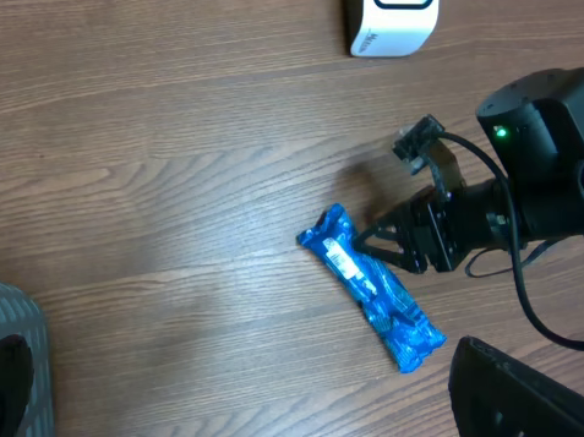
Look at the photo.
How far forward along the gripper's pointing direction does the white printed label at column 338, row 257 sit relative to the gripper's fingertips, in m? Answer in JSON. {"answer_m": 0.300}
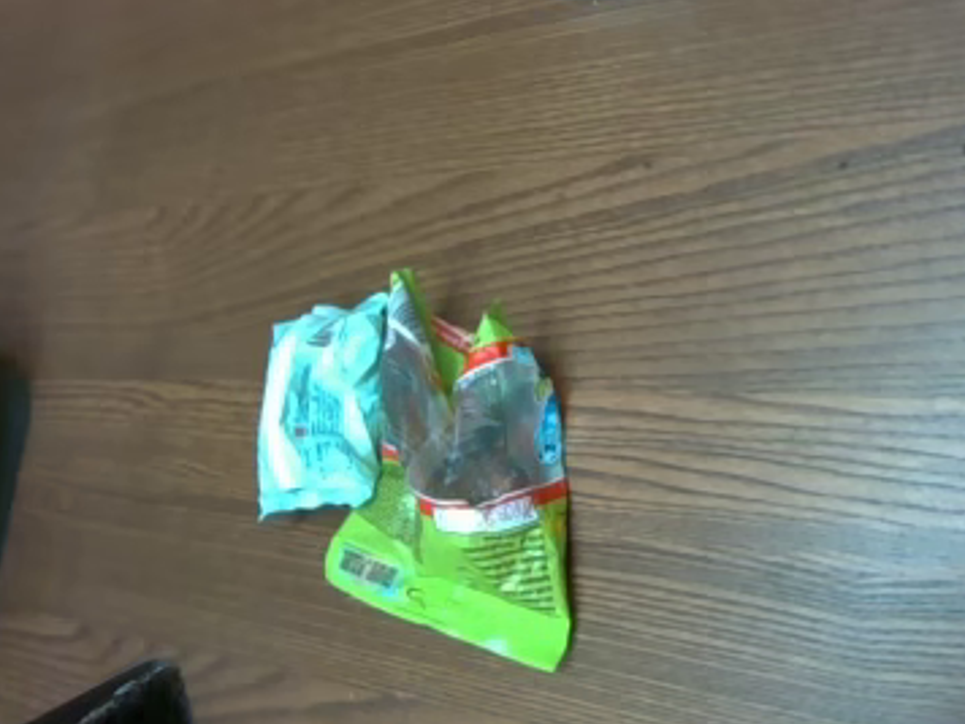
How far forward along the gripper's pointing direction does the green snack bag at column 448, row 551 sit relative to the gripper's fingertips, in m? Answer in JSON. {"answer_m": 0.269}
